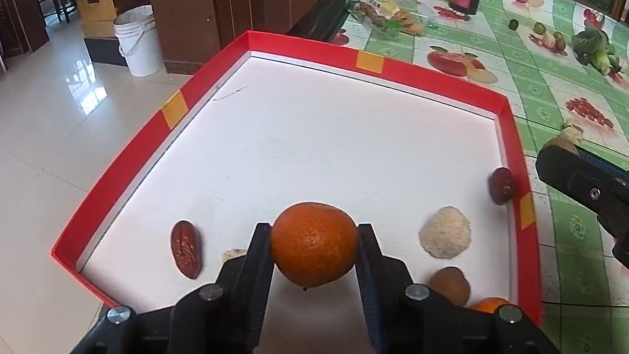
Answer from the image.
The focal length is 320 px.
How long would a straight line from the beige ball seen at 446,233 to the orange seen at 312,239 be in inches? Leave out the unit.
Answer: 3.8
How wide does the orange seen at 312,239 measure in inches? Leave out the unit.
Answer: 1.2
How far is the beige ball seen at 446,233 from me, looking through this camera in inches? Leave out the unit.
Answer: 6.3
